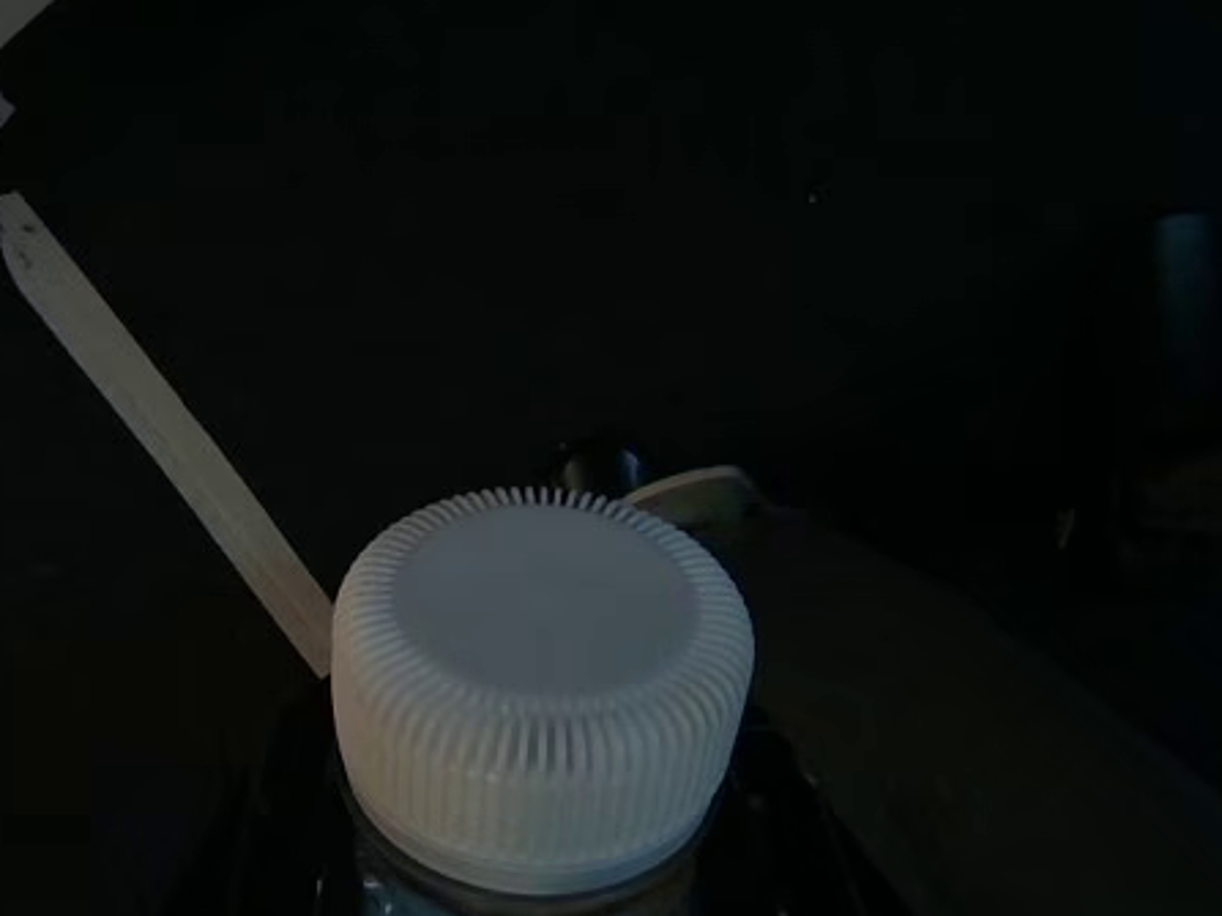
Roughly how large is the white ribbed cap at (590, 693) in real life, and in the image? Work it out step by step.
Real size ~ 2.7 cm
Edge pixels: (334, 693), (744, 693)
Size in pixels = 744 - 334 = 410 px
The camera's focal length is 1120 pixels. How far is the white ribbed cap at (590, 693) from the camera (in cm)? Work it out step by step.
Distance = focal length * real size / size in pixels = 1120 * 2.7 / 410 = 7.4 cm
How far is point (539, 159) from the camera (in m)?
0.554
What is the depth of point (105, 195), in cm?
57.2
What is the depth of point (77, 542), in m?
0.613
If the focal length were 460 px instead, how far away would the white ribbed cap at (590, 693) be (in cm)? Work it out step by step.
Distance = focal length * real size / size in pixels = 460 * 2.7 / 410 = 3.0 cm
